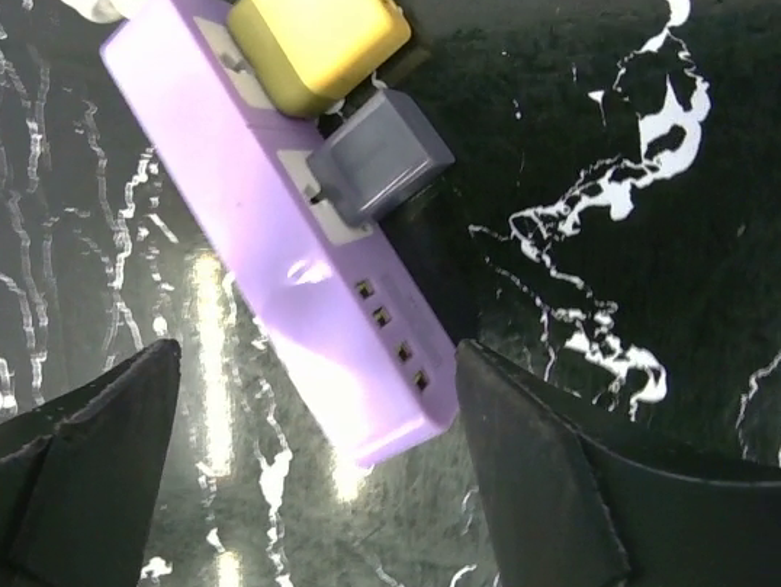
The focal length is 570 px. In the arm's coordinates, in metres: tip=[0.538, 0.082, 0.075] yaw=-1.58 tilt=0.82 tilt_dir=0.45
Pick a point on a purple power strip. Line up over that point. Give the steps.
Purple power strip: at (360, 340)
Where the gripper would land: (336, 340)
Error right in the image ≈ 0.008 m
Error up in the image ≈ 0.001 m
Image right, in the arm's axes = (cos(yaw), sin(yaw)) = (cos(-1.58), sin(-1.58)) = (-0.009, -1.000)
Image up, in the arm's axes = (-sin(yaw), cos(yaw)) = (1.000, -0.009)
Move = error right × image right + error up × image up = 0.008 × (-0.009, -1.000) + 0.001 × (1.000, -0.009) = (0.001, -0.008) m
Goal = tip + move = (0.538, 0.082) + (0.001, -0.008) = (0.539, 0.074) m
Length of the move = √(0.001² + (-0.008)²) = 0.008 m
Lined up before moving (within 0.02 m)? 0.008 < 0.02, so yes
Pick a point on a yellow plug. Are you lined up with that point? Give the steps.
Yellow plug: at (318, 21)
Where the gripper would land: (336, 340)
Error right in the image ≈ -0.013 m
Error up in the image ≈ 0.092 m
Image right, in the arm's axes = (cos(yaw), sin(yaw)) = (cos(-1.58), sin(-1.58)) = (-0.009, -1.000)
Image up, in the arm's axes = (-sin(yaw), cos(yaw)) = (1.000, -0.009)
Move = error right × image right + error up × image up = -0.013 × (-0.009, -1.000) + 0.092 × (1.000, -0.009) = (0.092, 0.012) m
Goal = tip + move = (0.538, 0.082) + (0.092, 0.012) = (0.630, 0.094) m
Length of the move = √(0.092² + 0.012²) = 0.093 m
Lined up (within 0.02 m)? 0.093 ≥ 0.02, so no
